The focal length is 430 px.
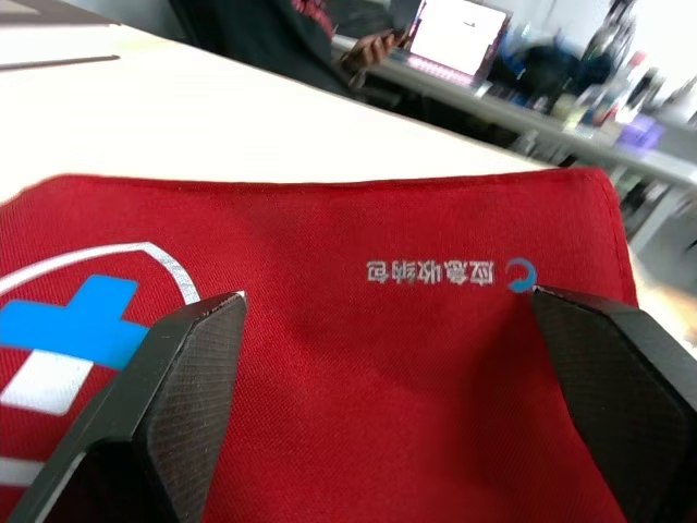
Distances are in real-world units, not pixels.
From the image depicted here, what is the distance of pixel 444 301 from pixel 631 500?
0.052m

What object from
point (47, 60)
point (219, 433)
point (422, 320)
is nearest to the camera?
point (219, 433)

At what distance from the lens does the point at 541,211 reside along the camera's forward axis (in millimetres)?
112

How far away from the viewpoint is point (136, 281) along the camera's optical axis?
12.1 centimetres

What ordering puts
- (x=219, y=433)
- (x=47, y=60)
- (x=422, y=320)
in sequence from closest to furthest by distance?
(x=219, y=433), (x=422, y=320), (x=47, y=60)

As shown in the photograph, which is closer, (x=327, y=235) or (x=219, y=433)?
(x=219, y=433)

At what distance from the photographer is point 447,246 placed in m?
0.110

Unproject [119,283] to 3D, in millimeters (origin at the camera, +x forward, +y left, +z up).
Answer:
(119, 65, -6)

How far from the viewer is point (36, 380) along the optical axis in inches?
3.76

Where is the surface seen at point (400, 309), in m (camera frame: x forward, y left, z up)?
(0.109, -0.012, -0.012)

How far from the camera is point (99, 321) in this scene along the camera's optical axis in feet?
0.358

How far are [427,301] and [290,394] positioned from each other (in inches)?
1.59

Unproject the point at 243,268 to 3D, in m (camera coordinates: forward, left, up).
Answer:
(0.122, 0.030, -0.001)

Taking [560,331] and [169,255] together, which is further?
[169,255]

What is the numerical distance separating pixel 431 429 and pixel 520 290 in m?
0.041

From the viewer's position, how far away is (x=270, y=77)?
0.519 m

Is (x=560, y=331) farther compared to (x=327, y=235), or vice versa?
(x=327, y=235)

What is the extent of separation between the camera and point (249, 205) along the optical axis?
0.139 metres

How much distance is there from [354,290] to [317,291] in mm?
12

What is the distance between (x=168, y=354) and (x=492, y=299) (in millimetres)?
79

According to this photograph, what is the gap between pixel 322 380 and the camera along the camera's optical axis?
106 millimetres

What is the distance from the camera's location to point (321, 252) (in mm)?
126
